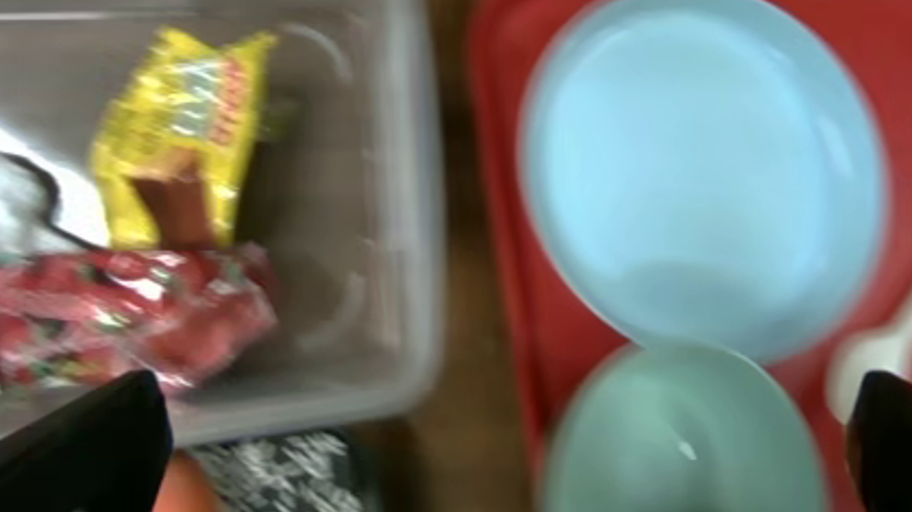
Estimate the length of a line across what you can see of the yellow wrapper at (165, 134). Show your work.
Physical size ≈ 5.8 cm
Edge pixels: (103, 120), (249, 153)
Apparent size = √((249 - 103)² + (153 - 120)²) = 150 px
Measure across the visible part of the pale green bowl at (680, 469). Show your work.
Physical size ≈ 10.9 cm
Edge pixels: (553, 445), (812, 445)
Apparent size = 812 - 553 = 259 px
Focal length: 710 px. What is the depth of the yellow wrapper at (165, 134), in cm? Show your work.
Distance = focal length × physical size / apparent size = 710 × 5.8 / 150 = 27.5 cm
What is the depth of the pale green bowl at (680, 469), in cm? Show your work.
Distance = focal length × physical size / apparent size = 710 × 10.9 / 259 = 29.9 cm
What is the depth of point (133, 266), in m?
0.264
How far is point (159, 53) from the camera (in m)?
0.284
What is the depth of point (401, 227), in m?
0.239
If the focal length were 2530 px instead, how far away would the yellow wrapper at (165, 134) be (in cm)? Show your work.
Distance = focal length × physical size / apparent size = 2530 × 5.8 / 150 = 97.8 cm
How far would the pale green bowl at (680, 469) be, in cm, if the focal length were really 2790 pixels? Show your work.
Distance = focal length × physical size / apparent size = 2790 × 10.9 / 259 = 117.4 cm
